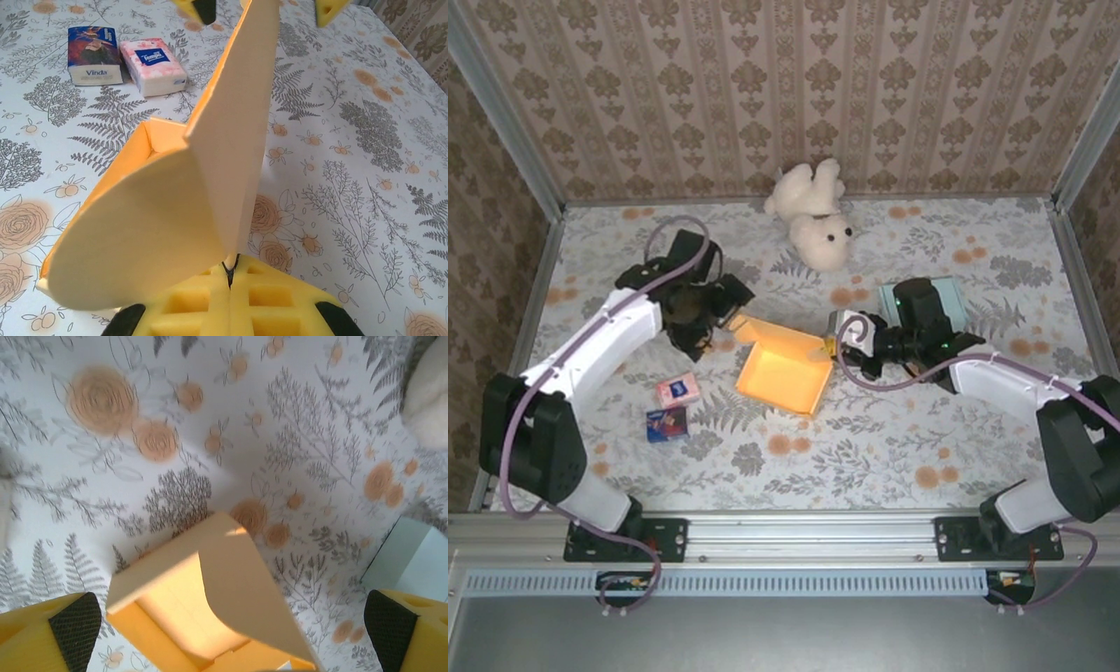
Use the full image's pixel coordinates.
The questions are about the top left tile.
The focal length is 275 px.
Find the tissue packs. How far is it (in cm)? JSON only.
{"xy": [153, 66], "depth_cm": 30.0}
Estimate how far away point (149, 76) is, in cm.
29.0
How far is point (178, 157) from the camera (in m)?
0.05
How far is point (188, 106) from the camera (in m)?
0.32
